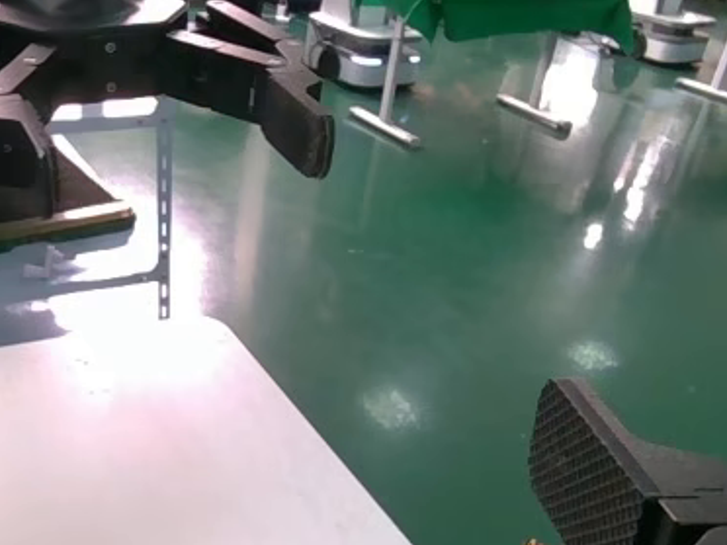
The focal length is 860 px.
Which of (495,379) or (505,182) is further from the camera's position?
(505,182)

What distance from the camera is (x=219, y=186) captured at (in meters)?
2.98

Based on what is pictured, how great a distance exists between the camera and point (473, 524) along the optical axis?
5.527ft

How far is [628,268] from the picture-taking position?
9.286 feet

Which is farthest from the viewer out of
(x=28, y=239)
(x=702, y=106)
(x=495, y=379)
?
(x=702, y=106)

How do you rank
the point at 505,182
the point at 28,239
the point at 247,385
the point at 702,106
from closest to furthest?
the point at 247,385
the point at 28,239
the point at 505,182
the point at 702,106

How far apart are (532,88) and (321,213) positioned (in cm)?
201.7

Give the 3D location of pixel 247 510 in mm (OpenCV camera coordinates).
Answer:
(-114, 235, 819)

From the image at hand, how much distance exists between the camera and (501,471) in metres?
1.84

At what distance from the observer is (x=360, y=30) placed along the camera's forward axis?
13.247 ft

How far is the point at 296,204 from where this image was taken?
9.596ft

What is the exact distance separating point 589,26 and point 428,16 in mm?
703

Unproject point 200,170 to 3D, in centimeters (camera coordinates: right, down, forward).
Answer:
(-59.4, -36.7, 307.7)

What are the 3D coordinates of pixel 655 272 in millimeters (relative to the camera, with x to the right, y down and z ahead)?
(868, 10, 2822)

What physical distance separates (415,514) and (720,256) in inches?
68.66

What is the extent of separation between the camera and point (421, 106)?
13.345 ft

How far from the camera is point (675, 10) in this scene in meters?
5.36

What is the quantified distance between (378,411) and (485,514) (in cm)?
35.8

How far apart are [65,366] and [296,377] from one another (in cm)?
105.4

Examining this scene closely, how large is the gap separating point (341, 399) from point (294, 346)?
8.95 inches

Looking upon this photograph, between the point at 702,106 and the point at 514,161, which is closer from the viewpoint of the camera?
the point at 514,161

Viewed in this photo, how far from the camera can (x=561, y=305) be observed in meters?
2.54
